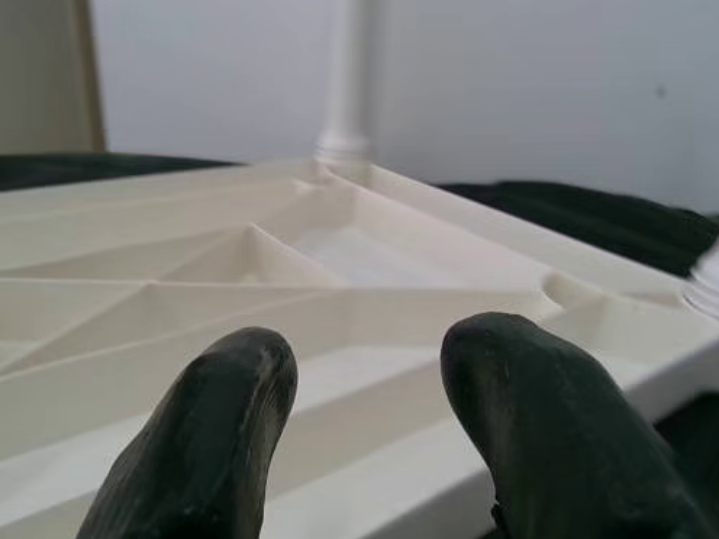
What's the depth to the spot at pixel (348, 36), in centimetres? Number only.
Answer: 50.2
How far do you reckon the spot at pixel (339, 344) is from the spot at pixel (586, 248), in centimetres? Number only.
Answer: 14.1
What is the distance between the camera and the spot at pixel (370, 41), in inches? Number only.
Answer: 19.8
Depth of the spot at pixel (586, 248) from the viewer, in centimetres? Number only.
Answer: 30.6
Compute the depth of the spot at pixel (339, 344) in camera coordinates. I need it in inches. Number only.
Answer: 10.1
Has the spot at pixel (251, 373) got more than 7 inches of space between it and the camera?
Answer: No
